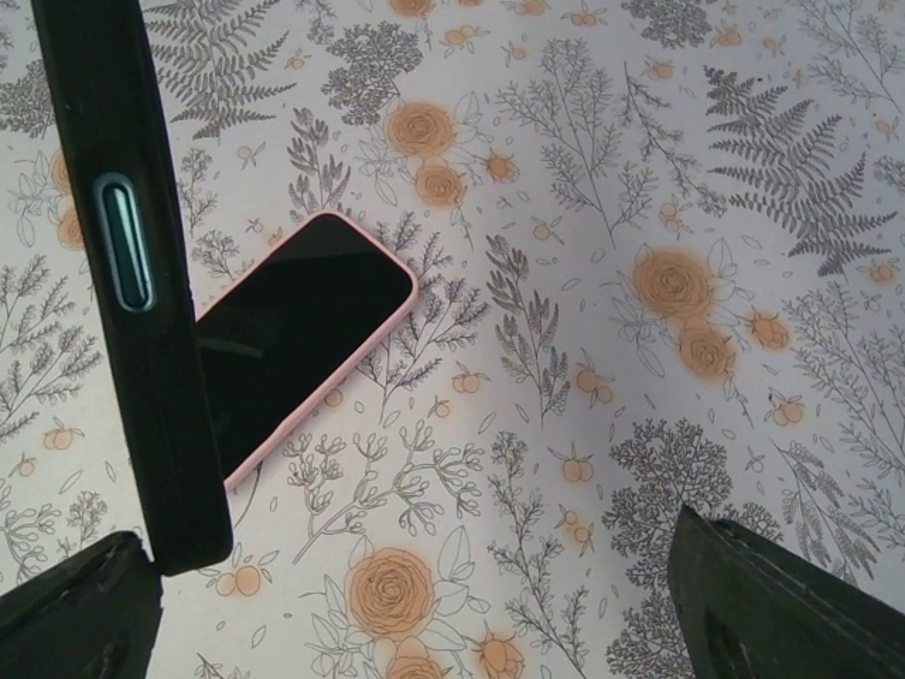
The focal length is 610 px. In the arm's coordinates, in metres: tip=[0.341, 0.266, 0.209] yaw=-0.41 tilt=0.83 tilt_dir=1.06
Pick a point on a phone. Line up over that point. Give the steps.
Phone: at (290, 328)
Spot straight below the gripper: (390, 580)
Offset right in the picture ≈ -0.053 m
Offset up in the picture ≈ 0.118 m
Picture right, in the arm's axes = (cos(yaw), sin(yaw)) = (cos(-0.41), sin(-0.41)) = (0.917, -0.399)
Picture up, in the arm's axes = (-sin(yaw), cos(yaw)) = (0.399, 0.917)
Move = offset right × picture right + offset up × picture up = -0.053 × (0.917, -0.399) + 0.118 × (0.399, 0.917) = (-0.002, 0.129) m
Goal = tip + move = (0.341, 0.266) + (-0.002, 0.129) = (0.339, 0.395) m
Length of the move = √((-0.002)² + 0.129²) = 0.129 m
Lined up to begin with (within 0.02 m)? 0.129 ≥ 0.02, so no
